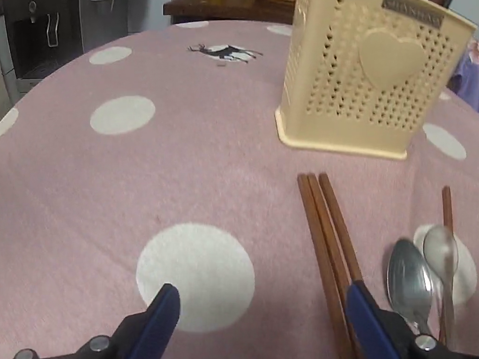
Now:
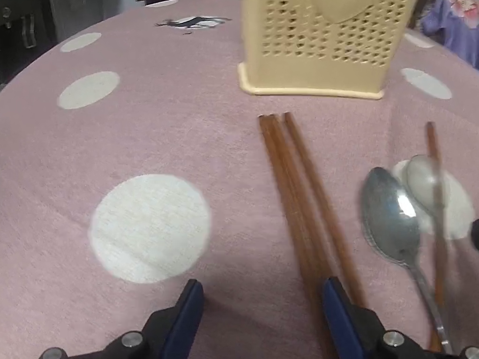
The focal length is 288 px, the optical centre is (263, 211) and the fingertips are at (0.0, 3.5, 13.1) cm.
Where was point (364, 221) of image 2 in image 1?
[387, 285]
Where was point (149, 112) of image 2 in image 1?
[190, 154]
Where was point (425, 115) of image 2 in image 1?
[443, 178]
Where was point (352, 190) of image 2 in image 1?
[378, 256]
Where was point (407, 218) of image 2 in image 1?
[422, 284]
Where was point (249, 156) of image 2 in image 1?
[289, 215]
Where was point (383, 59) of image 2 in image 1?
[412, 124]
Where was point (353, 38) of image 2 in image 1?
[390, 104]
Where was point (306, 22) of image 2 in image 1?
[350, 85]
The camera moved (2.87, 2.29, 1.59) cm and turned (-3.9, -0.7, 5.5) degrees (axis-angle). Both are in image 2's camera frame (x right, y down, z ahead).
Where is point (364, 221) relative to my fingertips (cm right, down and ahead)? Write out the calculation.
Same point in image 1: (387, 285)
Lens distortion: too large to triangulate
Depth by eye ~ 15.4 cm
Right of the camera ~ 5.6 cm
Down from the camera ~ 0.6 cm
From the fingertips = (right, down, depth) - fingertips = (5.6, 0.6, 15.4) - (0.0, 3.5, 13.1) = (5.6, -2.9, 2.3) cm
Between the fingers? no
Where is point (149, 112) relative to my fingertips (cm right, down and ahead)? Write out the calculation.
Same point in image 1: (190, 154)
Lens distortion: too large to triangulate
Depth by eye ~ 20.6 cm
Right of the camera ~ -9.1 cm
Down from the camera ~ -7.8 cm
From the fingertips = (right, down, depth) - fingertips = (-9.1, -7.8, 20.6) - (0.0, 3.5, 13.1) = (-9.1, -11.3, 7.5) cm
Between the fingers? no
